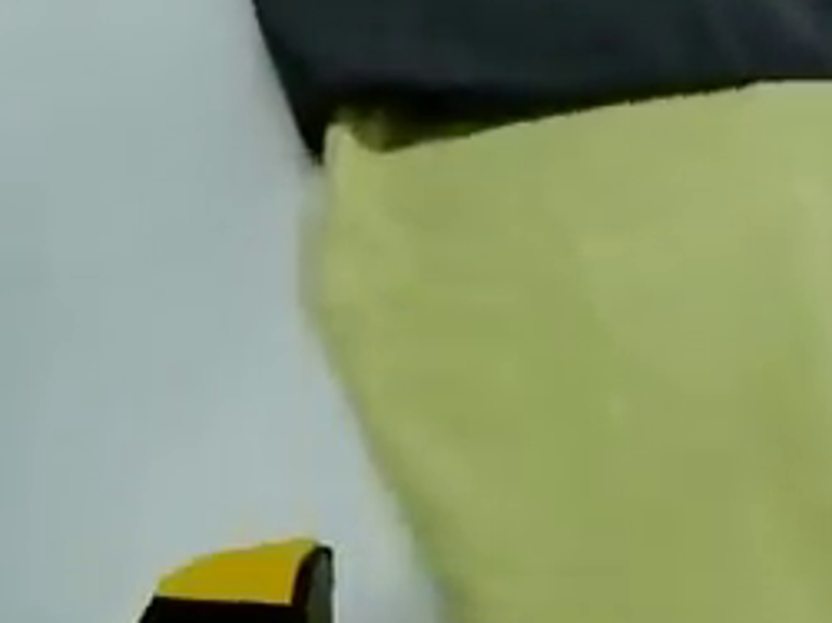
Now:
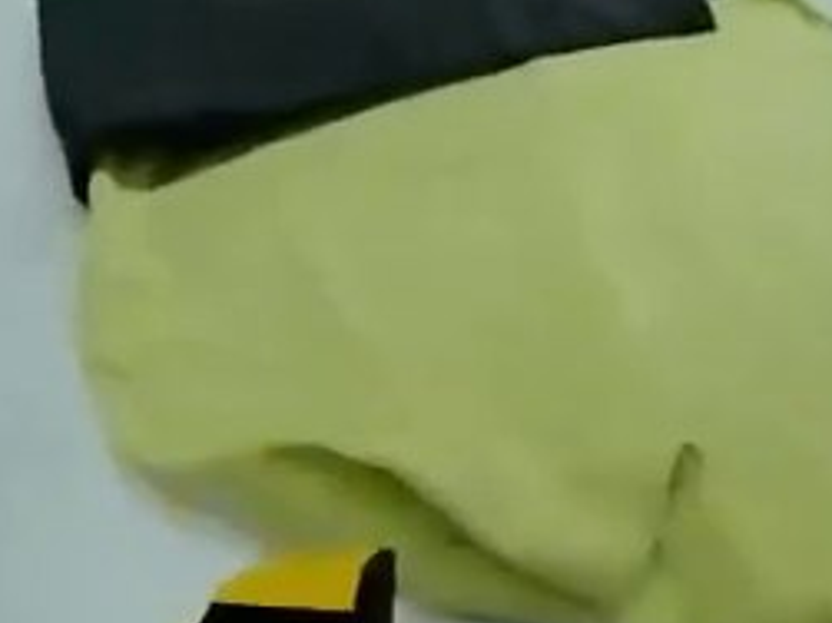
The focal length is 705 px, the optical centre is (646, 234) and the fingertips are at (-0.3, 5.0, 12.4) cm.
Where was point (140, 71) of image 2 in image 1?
[375, 32]
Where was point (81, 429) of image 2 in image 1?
[307, 382]
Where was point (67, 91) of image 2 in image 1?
[296, 40]
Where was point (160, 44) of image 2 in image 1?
[390, 9]
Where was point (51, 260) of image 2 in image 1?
[278, 209]
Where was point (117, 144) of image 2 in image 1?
[356, 101]
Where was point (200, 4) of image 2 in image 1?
out of view
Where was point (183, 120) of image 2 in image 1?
[429, 89]
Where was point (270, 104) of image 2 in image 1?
[509, 88]
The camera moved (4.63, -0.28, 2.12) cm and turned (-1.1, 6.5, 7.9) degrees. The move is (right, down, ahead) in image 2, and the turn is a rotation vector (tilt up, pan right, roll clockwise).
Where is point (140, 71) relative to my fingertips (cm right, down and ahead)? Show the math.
In image 1: (375, 32)
Lens distortion: too large to triangulate
Depth by eye ≈ 20.3 cm
Right of the camera ≈ -18.4 cm
Down from the camera ≈ -5.9 cm
From the fingertips = (right, down, depth) - fingertips = (-18.4, -5.9, 20.3) - (-0.3, 5.0, 12.4) = (-18.1, -10.9, 7.9) cm
Would closing now pinch that exact spot? no
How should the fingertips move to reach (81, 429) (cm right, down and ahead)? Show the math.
In image 1: (307, 382)
Lens distortion: too large to triangulate
Depth by eye ≈ 13.6 cm
Right of the camera ≈ -14.9 cm
Down from the camera ≈ 5.1 cm
From the fingertips = (right, down, depth) - fingertips = (-14.9, 5.1, 13.6) - (-0.3, 5.0, 12.4) = (-14.6, 0.1, 1.2) cm
Would closing now pinch that exact spot? no
